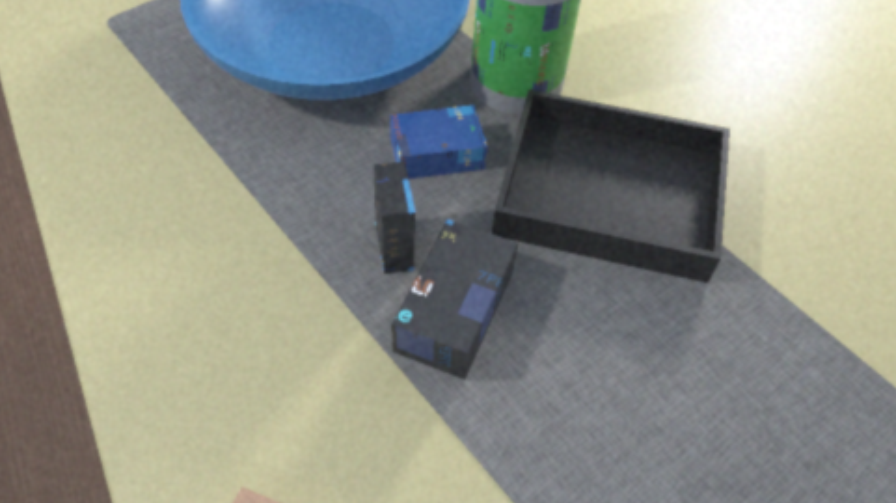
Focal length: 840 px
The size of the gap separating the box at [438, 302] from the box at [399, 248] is 11 mm.
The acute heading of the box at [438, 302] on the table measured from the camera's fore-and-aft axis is 19°.
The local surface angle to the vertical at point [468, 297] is 90°.
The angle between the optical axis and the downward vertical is 37°.
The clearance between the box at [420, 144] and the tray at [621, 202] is 15 mm.
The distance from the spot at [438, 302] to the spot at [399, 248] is 46 mm.
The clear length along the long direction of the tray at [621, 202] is 122 mm.
